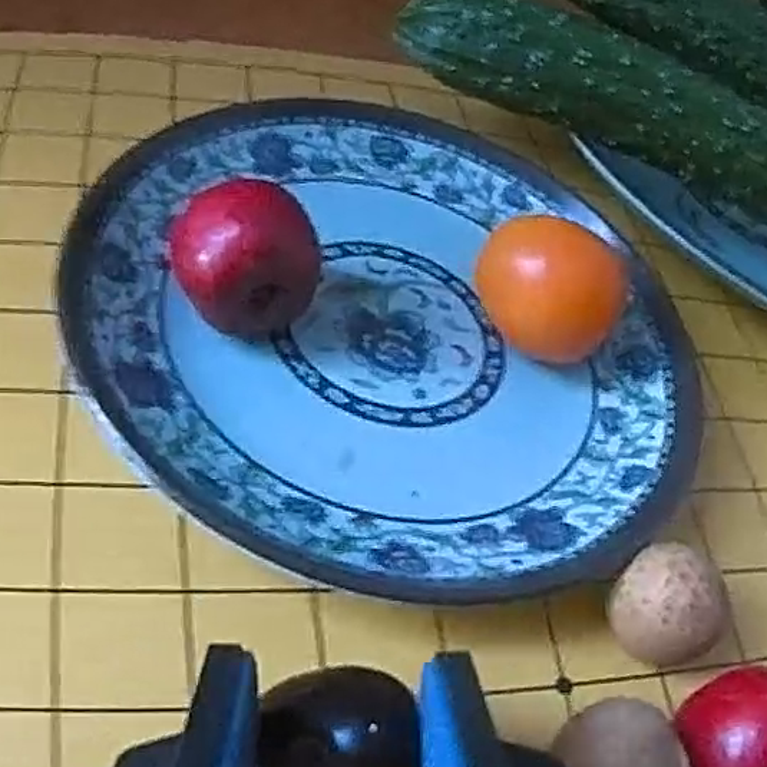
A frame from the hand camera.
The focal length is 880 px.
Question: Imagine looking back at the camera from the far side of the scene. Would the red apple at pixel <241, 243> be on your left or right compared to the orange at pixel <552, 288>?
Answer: right

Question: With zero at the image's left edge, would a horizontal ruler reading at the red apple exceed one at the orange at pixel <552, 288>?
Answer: no

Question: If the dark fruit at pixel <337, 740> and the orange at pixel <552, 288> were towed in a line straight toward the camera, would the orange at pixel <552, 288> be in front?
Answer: no

